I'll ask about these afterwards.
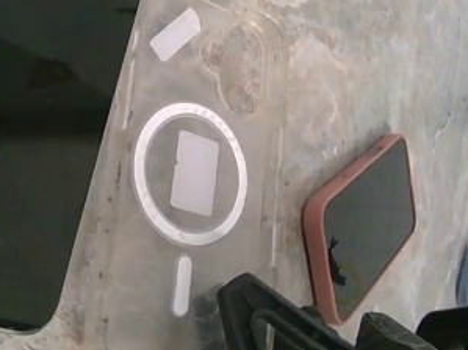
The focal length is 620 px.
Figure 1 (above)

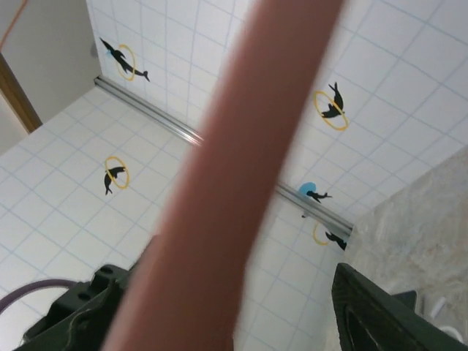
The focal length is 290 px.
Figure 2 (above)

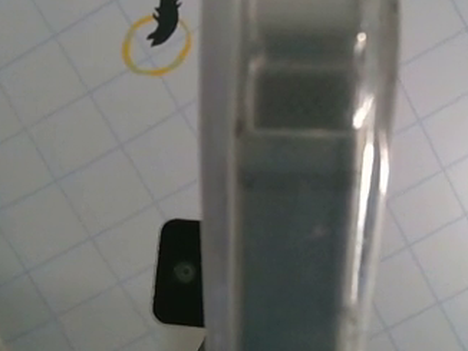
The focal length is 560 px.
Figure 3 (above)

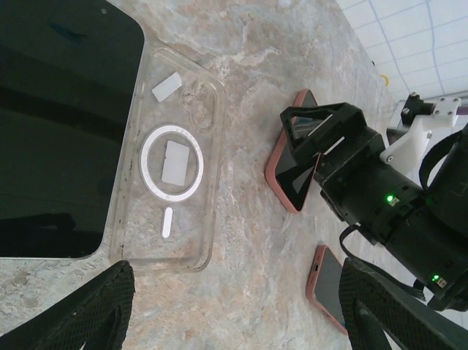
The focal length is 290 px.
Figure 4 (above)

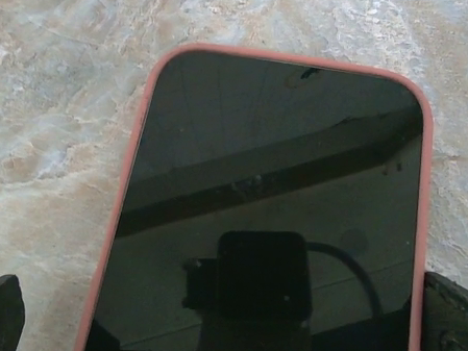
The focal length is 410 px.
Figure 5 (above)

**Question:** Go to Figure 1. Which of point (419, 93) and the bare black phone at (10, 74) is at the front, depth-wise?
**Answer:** bare black phone at (10, 74)

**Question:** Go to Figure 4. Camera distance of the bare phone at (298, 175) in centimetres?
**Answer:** 31.9

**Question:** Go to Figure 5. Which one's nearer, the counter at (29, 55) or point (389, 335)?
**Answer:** point (389, 335)

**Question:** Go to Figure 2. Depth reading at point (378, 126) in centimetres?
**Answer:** 59.3

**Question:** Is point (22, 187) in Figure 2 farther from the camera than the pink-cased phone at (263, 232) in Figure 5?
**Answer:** yep

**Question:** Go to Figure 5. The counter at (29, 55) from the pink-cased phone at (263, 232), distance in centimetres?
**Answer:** 9.1

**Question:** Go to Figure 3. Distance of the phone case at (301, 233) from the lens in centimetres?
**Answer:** 5.6

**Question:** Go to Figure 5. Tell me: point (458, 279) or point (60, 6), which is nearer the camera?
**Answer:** point (458, 279)

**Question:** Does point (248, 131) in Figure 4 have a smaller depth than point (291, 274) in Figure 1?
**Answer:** yep

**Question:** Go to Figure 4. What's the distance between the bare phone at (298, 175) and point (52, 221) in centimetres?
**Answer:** 24.2

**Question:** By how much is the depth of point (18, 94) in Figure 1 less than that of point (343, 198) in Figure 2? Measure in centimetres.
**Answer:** 63.3

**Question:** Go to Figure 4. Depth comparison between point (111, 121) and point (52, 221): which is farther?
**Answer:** point (111, 121)

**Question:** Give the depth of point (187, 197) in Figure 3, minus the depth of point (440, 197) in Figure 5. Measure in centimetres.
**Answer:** 55.5

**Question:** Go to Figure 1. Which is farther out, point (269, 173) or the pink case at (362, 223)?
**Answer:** pink case at (362, 223)

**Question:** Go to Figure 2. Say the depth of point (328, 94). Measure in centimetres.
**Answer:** 59.8

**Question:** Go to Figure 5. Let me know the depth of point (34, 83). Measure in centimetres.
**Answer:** 12.0

